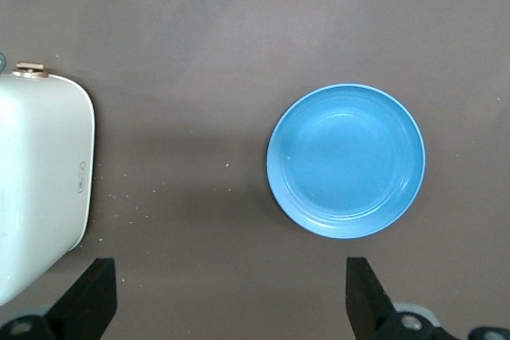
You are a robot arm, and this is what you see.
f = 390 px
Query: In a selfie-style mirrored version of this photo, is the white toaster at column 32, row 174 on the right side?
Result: yes
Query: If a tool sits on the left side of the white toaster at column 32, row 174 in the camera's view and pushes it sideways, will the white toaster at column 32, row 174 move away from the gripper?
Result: no
